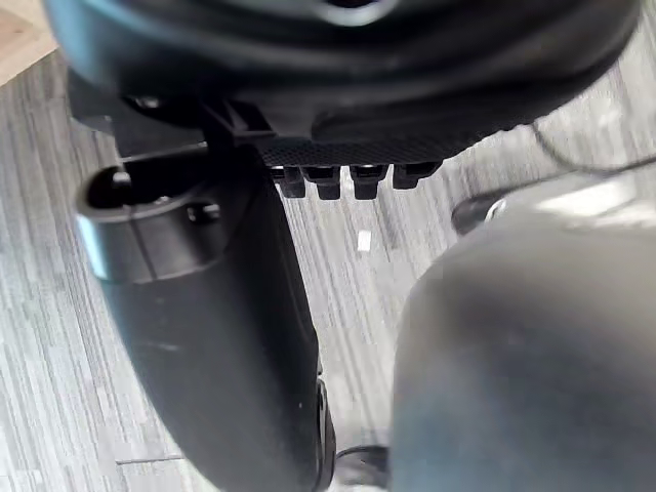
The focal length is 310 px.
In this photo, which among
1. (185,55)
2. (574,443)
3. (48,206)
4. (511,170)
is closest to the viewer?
(185,55)

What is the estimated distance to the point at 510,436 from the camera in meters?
0.073

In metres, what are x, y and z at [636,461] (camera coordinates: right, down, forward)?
(0.071, 0.050, 0.070)

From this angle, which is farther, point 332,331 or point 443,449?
point 332,331

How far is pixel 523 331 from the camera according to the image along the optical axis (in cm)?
8.9

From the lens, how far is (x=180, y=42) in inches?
1.65

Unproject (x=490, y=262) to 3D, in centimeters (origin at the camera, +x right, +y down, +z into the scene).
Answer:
(6.0, 0.5, 12.0)

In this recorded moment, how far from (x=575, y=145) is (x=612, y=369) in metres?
0.553

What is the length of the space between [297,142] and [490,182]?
1.765 feet

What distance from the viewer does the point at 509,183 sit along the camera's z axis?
20.17 inches

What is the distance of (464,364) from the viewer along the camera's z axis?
0.091 m

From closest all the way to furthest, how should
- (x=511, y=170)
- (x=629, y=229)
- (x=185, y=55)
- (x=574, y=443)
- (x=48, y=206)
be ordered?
(x=185, y=55) < (x=574, y=443) < (x=629, y=229) < (x=511, y=170) < (x=48, y=206)

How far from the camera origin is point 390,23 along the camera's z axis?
0.133ft

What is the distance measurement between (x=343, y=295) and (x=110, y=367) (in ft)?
2.066

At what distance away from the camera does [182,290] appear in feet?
0.164

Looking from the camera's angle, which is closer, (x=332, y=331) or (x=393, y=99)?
(x=393, y=99)

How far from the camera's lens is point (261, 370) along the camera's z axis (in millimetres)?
60

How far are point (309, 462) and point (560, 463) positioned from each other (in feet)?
0.181

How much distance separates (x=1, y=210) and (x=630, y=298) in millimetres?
1277

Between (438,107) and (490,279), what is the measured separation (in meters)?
0.080

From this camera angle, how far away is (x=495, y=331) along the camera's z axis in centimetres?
9.3

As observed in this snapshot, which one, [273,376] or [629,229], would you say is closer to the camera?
[273,376]

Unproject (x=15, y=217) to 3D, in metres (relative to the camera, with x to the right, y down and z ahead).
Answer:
(-0.871, -0.089, 0.832)
